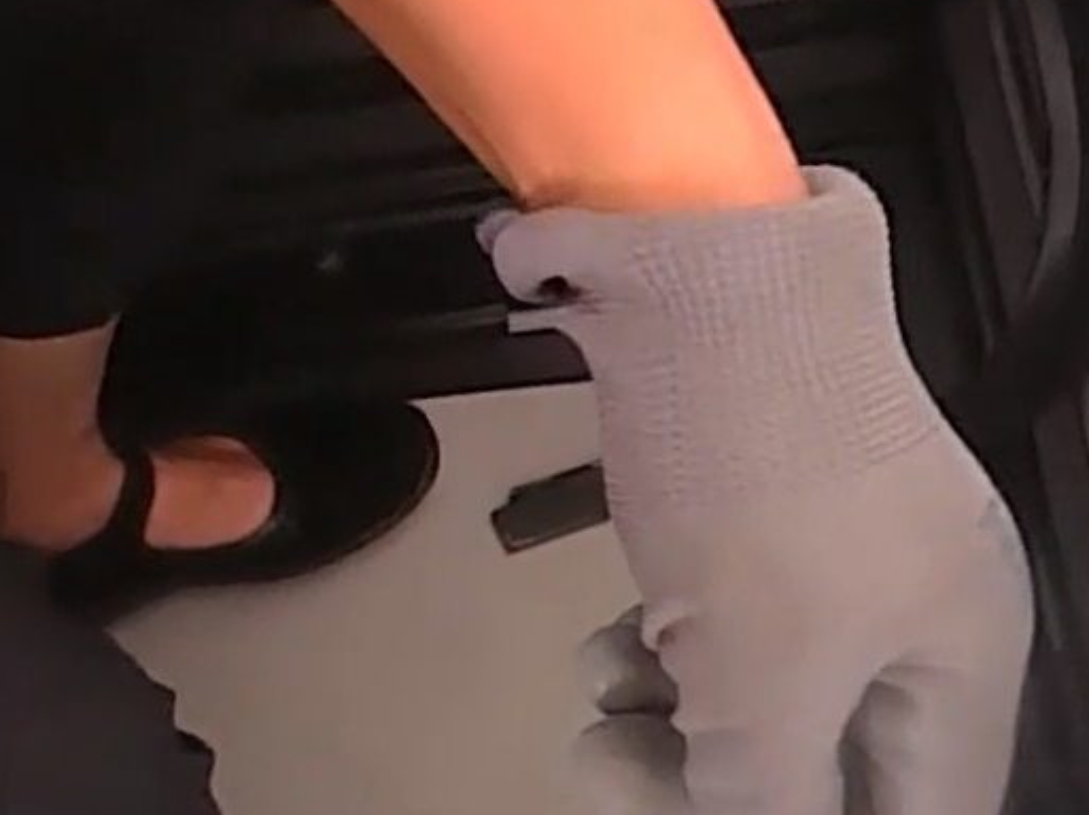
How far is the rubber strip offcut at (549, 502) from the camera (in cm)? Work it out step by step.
Endpoints: (491, 526), (605, 489)
Real size ≈ 6.1 cm
Size in the image = √((605 − 491)² + (526 − 489)²) = 120 px
Focal length ≈ 1360 px
Distance from the camera = focal length × real size / size in the image = 1360 × 6.1 / 120 = 69.1 cm
